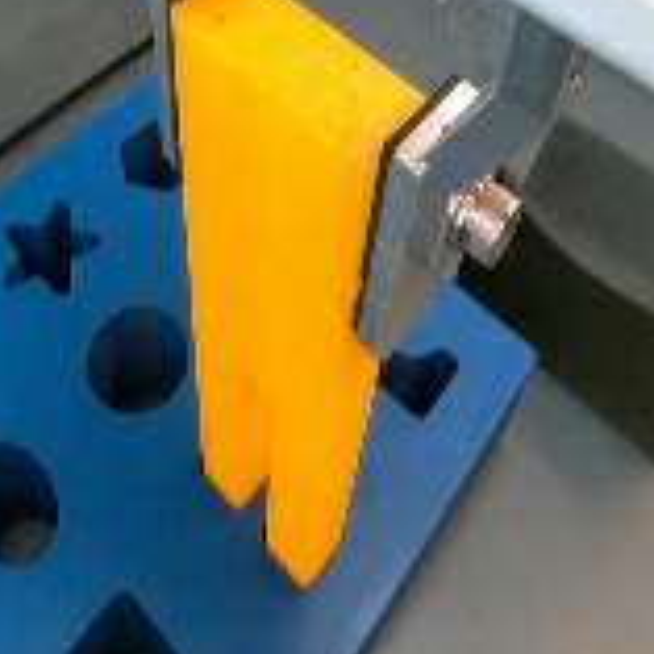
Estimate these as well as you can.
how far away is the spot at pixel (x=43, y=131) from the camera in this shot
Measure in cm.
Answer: 39.5
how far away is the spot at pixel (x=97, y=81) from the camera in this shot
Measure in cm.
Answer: 42.4
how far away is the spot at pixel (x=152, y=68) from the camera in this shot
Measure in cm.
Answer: 43.7
